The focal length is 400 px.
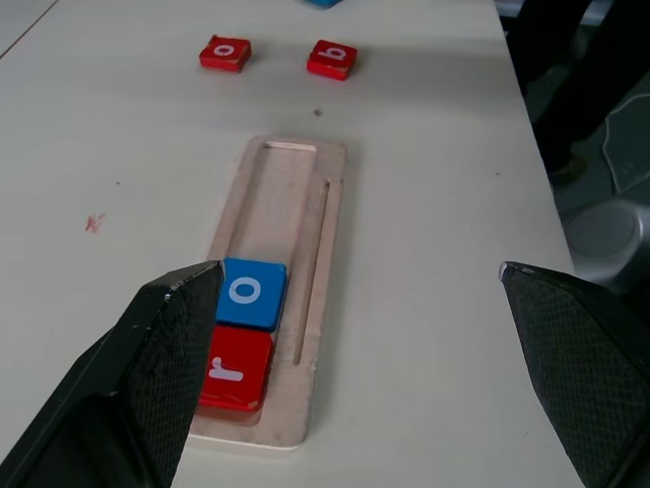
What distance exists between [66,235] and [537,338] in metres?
0.213

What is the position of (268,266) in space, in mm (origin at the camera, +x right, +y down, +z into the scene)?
(-26, 10, 184)

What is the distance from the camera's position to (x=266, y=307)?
173mm

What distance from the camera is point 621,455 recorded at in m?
0.062

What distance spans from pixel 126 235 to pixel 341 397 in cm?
13.3

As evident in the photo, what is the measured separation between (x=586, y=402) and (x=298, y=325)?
120 mm

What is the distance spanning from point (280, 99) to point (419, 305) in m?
0.166

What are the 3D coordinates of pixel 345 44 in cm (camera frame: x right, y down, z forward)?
(1.6, -15.4, 30.3)

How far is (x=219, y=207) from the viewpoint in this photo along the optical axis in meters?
0.214

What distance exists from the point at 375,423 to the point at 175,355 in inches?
4.46

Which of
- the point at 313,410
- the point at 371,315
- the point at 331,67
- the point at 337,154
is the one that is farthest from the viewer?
the point at 331,67

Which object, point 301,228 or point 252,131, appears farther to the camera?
point 252,131

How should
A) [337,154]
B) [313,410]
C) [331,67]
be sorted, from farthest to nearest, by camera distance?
[331,67] → [337,154] → [313,410]

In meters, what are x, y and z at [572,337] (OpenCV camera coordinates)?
(0.046, 0.017, 0.074)

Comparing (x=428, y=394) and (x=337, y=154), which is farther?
(x=337, y=154)

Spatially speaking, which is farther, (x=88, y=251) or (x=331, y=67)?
(x=331, y=67)

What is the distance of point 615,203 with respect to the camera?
1.190 ft

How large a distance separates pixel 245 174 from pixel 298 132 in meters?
0.048

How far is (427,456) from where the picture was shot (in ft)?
0.505

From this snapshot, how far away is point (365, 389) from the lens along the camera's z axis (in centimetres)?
16.8

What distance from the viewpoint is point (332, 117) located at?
25.6 cm

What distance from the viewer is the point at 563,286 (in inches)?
3.06

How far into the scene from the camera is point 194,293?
82 mm
